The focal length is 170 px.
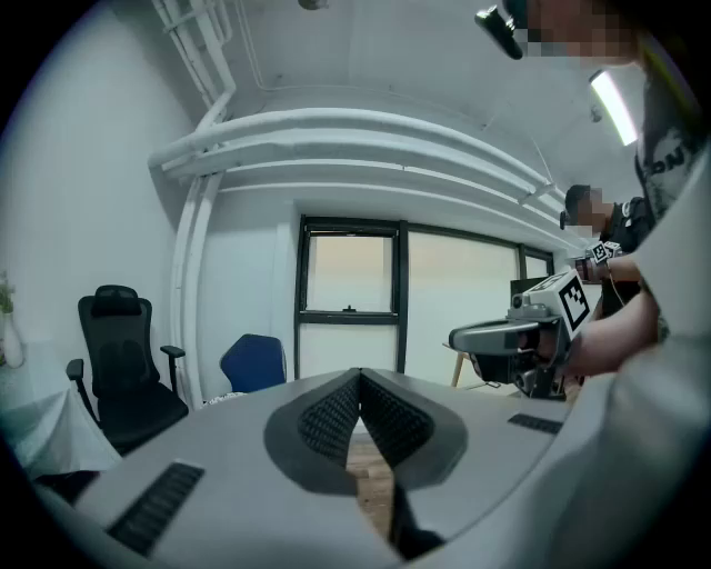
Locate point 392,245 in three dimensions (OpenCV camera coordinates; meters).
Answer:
(0.339, -0.362, 1.497)

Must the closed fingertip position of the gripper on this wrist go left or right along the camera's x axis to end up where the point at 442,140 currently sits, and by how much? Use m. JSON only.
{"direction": "right", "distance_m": 0.526}

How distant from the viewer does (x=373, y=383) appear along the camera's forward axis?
0.09m

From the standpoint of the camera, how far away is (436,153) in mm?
880

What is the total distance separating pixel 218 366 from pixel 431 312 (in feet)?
6.17

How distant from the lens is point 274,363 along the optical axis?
82.7cm

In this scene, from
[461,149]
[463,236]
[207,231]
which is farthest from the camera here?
[463,236]

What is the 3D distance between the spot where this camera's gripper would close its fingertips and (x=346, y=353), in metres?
1.41

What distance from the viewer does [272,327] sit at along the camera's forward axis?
3.492ft

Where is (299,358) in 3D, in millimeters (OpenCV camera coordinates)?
(-490, 645, 1347)

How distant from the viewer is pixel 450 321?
1.48 metres

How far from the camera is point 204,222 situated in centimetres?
89.9

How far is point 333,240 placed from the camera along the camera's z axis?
4.876 ft

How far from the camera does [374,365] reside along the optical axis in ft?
4.62

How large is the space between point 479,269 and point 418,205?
1.01 meters

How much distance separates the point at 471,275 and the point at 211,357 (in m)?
2.49

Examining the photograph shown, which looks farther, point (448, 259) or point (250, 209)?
point (448, 259)

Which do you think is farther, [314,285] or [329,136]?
[314,285]

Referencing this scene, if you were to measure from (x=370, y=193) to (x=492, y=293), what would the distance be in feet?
5.41

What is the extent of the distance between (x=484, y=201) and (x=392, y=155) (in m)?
1.05

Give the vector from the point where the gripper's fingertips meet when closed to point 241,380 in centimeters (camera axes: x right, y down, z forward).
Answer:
(-69.1, 52.4, 69.8)

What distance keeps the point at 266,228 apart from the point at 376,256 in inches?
37.11

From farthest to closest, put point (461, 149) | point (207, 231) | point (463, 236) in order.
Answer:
point (463, 236), point (207, 231), point (461, 149)

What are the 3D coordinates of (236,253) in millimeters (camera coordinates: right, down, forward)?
(-893, -227, 1087)

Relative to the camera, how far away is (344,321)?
137.7 centimetres

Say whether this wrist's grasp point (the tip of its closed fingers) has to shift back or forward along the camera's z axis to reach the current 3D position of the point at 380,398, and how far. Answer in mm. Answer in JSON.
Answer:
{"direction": "back", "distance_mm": 28}

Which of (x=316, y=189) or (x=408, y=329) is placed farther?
(x=408, y=329)
